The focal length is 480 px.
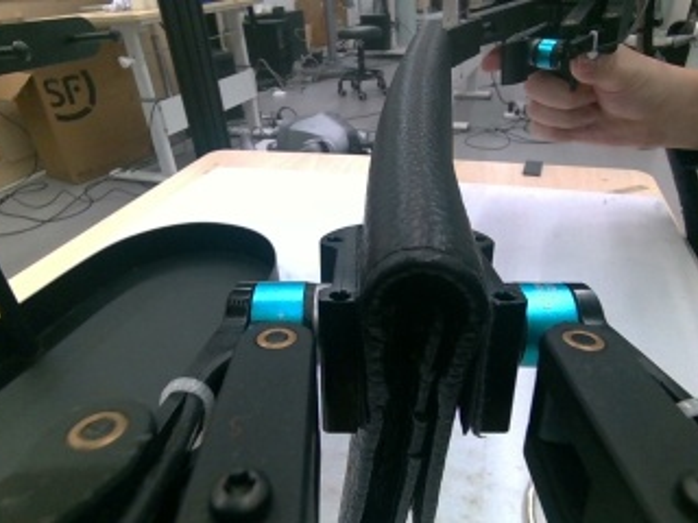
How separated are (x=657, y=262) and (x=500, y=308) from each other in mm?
356

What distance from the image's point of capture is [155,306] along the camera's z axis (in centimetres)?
36.0

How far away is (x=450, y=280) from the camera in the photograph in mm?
68

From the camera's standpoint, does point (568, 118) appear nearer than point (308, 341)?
No

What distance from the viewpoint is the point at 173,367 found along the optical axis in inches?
11.91

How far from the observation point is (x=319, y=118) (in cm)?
202.9

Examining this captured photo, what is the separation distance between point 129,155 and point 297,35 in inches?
89.55

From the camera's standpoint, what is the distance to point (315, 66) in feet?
14.042

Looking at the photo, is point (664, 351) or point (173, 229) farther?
point (173, 229)

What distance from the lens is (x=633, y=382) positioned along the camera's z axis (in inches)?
2.42

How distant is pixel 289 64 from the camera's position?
13.289 ft

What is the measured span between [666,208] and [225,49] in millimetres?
2697

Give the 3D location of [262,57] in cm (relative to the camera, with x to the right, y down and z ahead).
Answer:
(-67.7, -160.7, 373.3)

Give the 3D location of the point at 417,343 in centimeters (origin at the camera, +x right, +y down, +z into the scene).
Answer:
(1.1, 1.3, 7.7)

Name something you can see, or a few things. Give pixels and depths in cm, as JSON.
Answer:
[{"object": "wallet", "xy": [422, 205], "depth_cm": 7.6}]

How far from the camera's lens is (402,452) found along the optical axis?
86 millimetres

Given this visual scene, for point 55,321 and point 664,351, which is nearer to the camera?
point 664,351

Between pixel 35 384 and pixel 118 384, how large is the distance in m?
0.054
